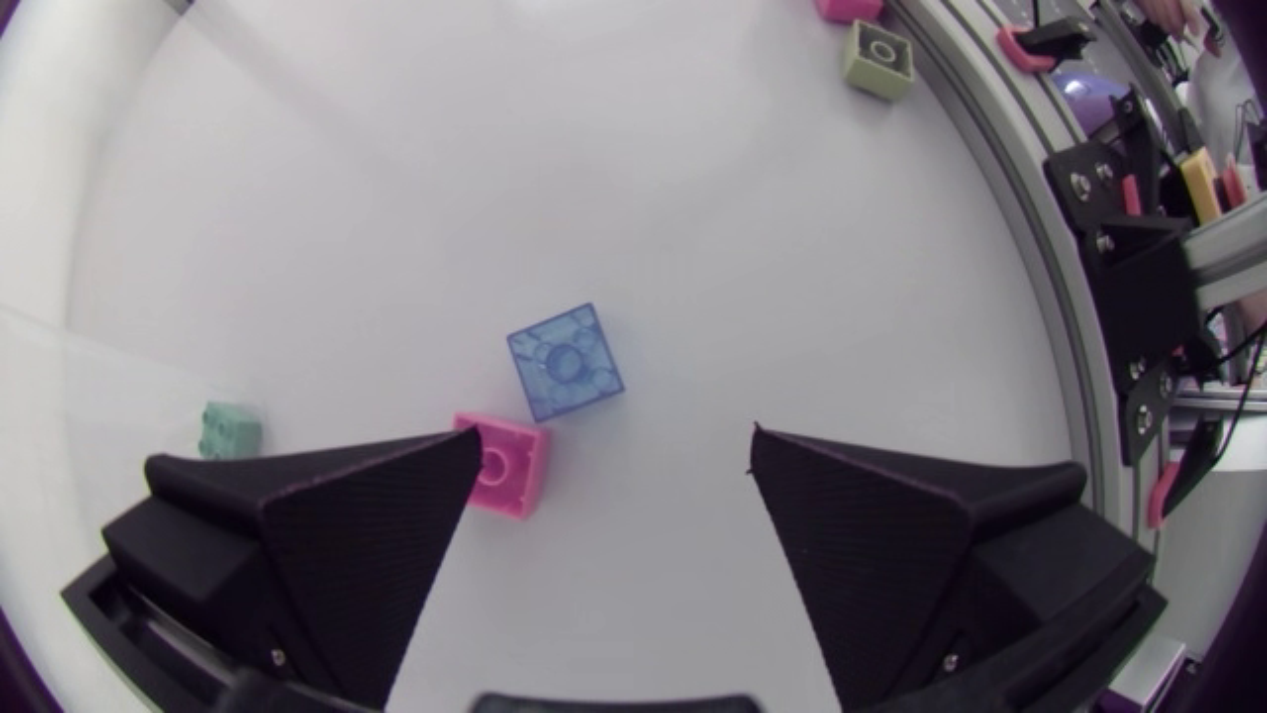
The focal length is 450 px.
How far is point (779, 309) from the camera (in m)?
0.164
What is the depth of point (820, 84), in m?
0.179
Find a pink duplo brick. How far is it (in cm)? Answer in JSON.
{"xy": [517, 444], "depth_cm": 14.6}
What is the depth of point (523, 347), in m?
0.148
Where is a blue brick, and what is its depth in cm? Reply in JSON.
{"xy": [569, 375], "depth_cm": 14.6}
